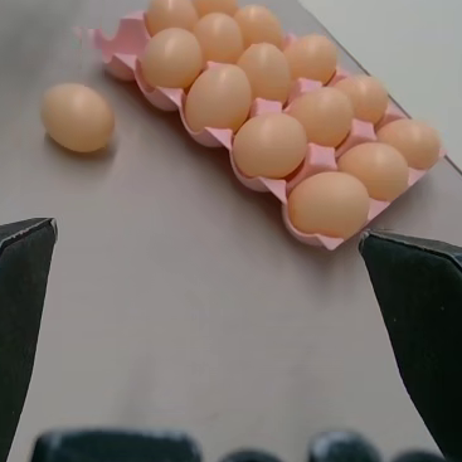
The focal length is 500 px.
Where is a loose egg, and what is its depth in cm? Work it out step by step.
Location: (78, 116)
Edges: (42, 118), (113, 118)
Size in the image = 113 - 42 = 71 px
Real size ≈ 4.2 cm
Depth = focal length × real size / size in the image = 500 × 4.2 / 71 = 29.6 cm
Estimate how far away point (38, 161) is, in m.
0.301
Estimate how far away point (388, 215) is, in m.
0.322
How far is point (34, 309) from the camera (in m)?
0.089
